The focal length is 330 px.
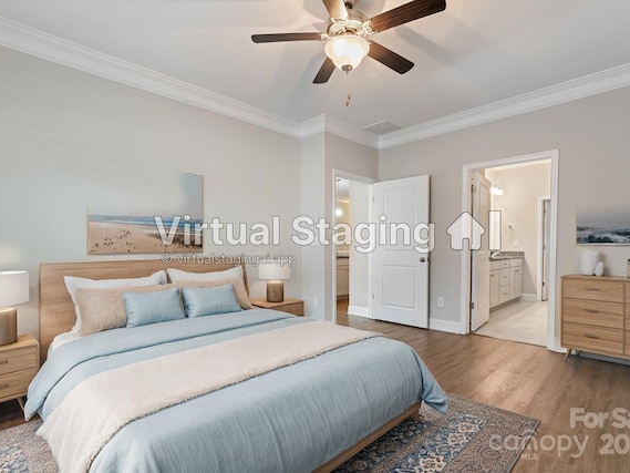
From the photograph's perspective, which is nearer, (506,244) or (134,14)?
(134,14)

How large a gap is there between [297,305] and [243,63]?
2.58 meters

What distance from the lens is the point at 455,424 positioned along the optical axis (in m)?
2.19

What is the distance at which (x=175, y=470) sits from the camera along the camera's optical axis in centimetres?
117

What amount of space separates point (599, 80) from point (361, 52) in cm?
275

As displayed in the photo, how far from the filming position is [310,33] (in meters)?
2.11

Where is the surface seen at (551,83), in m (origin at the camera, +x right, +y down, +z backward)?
(2.44, -1.57, -3.33)

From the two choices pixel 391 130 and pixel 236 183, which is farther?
pixel 391 130

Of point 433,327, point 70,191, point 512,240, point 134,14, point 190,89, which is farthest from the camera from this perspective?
point 512,240

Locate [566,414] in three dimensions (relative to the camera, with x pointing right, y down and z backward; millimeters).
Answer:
(1754, 1242, -2255)

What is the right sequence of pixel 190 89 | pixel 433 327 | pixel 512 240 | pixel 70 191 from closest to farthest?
pixel 70 191
pixel 190 89
pixel 433 327
pixel 512 240

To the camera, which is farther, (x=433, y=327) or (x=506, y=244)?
(x=506, y=244)

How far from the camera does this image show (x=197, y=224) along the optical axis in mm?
3690

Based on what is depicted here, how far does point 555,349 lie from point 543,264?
3616 mm

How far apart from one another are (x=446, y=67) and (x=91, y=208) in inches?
136

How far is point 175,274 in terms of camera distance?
332 cm

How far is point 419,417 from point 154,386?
5.57 feet

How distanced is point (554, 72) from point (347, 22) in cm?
237

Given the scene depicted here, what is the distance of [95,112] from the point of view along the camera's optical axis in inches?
121

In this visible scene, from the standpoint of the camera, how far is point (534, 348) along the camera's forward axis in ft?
11.9

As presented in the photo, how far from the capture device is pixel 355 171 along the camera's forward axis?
4817mm

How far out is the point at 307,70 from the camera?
3.17 m

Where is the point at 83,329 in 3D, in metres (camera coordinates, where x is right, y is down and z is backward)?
(-1.67, 0.68, -2.51)
